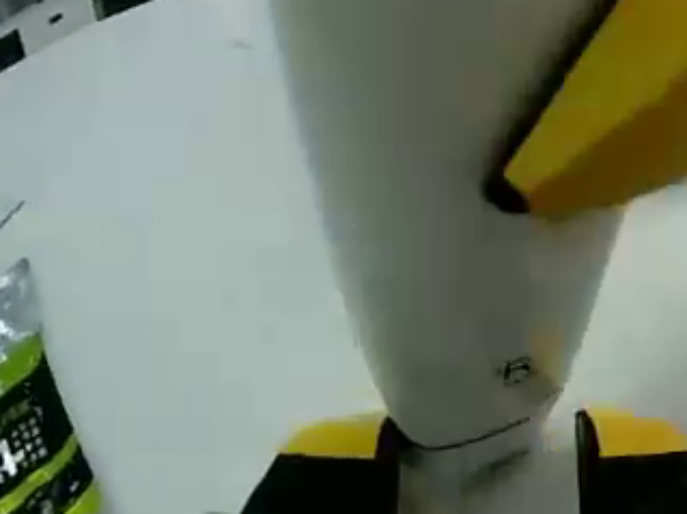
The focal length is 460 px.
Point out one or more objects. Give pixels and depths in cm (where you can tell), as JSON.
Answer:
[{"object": "white skincare tube", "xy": [461, 48]}, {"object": "white tabletop", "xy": [160, 220], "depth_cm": 21.9}]

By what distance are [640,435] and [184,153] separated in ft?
0.872

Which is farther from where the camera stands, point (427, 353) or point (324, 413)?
point (324, 413)

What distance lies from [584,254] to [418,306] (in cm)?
2.6

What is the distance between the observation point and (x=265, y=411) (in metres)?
0.140

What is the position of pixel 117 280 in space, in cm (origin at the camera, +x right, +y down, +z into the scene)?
(-10.7, 1.4, 19.3)

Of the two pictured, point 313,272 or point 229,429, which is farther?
point 313,272

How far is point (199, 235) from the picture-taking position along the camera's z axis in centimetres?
20.6

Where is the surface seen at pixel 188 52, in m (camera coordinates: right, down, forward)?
(-0.172, -0.196, 0.415)

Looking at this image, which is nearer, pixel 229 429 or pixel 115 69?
pixel 229 429

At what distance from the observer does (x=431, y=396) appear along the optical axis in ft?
0.272

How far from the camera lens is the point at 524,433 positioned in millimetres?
102

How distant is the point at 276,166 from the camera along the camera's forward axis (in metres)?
0.236

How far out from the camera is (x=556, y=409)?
0.121m

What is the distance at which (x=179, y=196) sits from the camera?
0.756ft

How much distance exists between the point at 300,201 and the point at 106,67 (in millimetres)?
397

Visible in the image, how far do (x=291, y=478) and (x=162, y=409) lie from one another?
0.274 feet

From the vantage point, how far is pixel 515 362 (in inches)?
2.92
